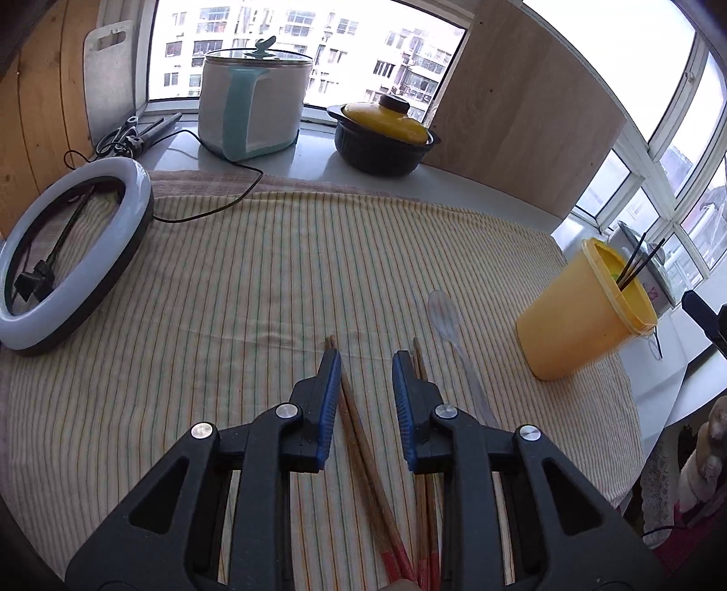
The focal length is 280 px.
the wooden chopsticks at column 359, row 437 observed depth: 18.0 cm
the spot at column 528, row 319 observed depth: 28.4 cm
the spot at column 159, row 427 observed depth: 13.5 cm
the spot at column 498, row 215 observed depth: 49.5 cm
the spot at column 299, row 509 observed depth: 13.6 cm
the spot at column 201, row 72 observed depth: 36.6 cm
